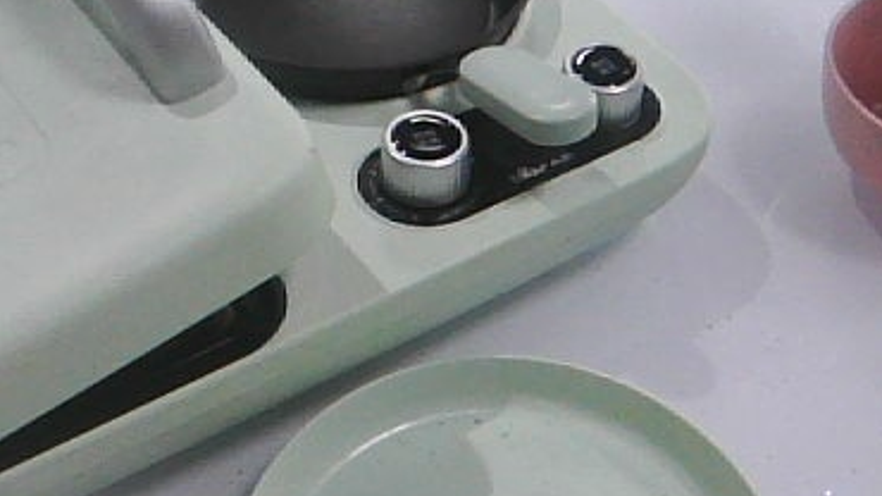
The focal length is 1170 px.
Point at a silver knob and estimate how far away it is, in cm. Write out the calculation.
Position in the image: (425, 146)
Edge pixels: (425, 110), (425, 206)
Size in the image = 206 - 110 = 96 px
Physical size ≈ 3.7 cm
Distance from the camera = focal length * physical size / size in the image = 1170 * 3.7 / 96 = 45.1 cm
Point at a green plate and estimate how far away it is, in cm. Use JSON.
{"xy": [451, 470], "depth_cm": 42.6}
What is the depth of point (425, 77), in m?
0.470
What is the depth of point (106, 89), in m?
0.373
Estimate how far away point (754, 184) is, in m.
0.535
